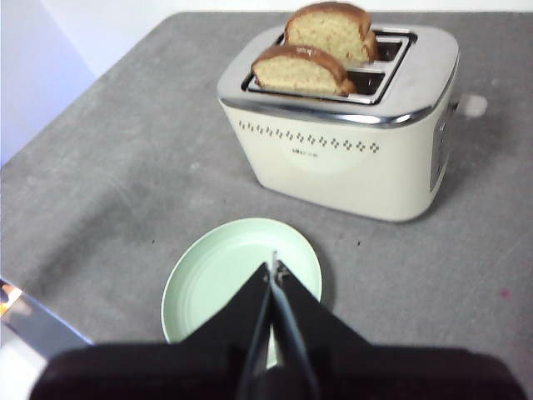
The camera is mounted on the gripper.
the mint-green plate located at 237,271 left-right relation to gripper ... left
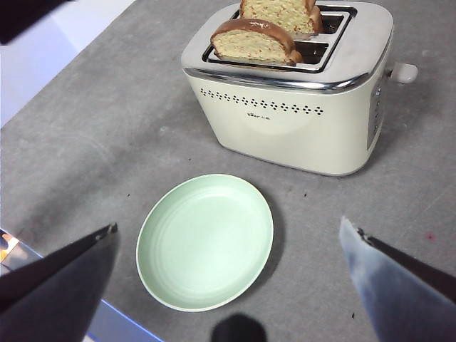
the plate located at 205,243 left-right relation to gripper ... left
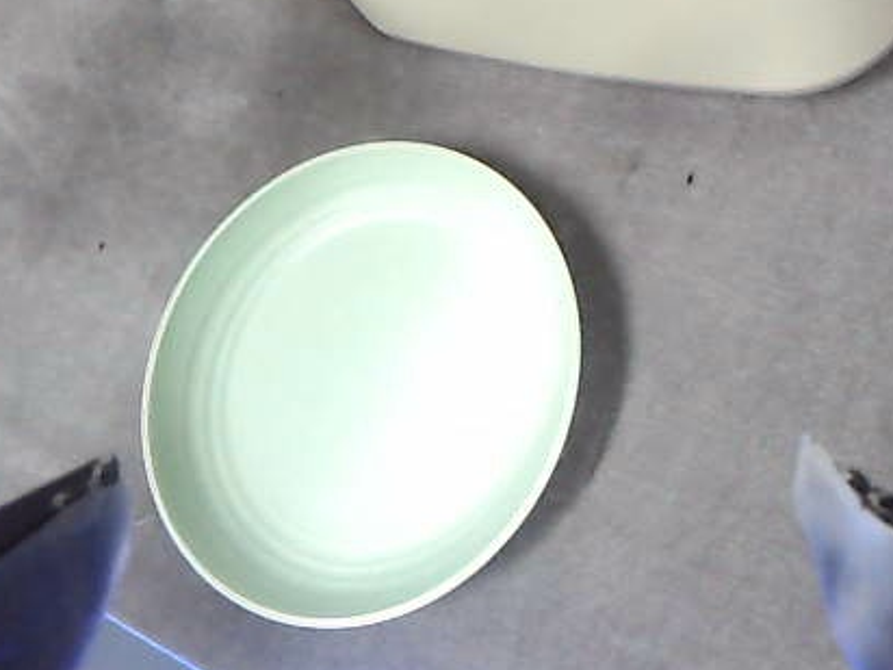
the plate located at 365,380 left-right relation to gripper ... left
